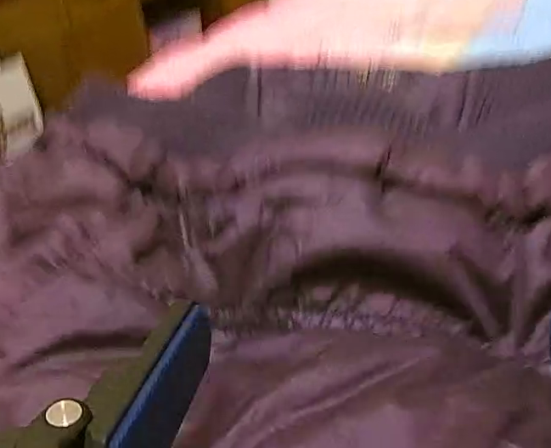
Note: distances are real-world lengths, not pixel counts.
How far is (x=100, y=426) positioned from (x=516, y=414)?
75 millimetres

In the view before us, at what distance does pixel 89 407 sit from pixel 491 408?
74mm

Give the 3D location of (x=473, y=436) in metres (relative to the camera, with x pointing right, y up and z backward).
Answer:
(0.035, -0.041, -0.089)

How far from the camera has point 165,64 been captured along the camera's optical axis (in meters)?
0.617

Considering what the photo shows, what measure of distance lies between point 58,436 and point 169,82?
1.669 feet

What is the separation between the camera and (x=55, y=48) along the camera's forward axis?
1.435 meters

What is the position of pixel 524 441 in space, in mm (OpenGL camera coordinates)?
(44, -42, -85)

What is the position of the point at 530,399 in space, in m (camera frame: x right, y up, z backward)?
(0.050, -0.037, -0.095)

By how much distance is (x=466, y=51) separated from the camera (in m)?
0.429

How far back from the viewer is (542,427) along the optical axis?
8.7cm

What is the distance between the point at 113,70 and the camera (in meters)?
1.522

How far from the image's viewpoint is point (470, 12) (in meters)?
0.535

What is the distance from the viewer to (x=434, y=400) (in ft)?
0.325

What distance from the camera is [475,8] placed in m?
0.545

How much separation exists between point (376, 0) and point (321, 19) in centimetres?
9.9

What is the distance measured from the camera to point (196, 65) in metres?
0.579
